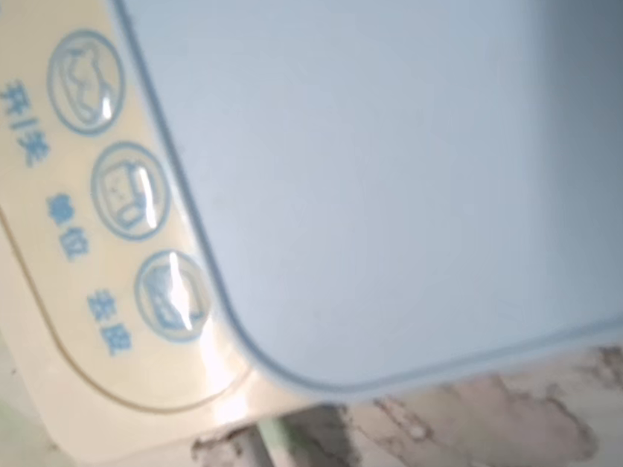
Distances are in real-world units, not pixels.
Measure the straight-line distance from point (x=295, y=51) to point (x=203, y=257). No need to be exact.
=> Around 3 centimetres
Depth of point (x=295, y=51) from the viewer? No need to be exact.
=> Around 7 centimetres
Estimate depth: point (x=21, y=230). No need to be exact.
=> Around 9 centimetres
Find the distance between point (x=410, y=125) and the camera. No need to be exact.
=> Around 7 centimetres
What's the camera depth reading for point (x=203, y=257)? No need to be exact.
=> Around 8 centimetres
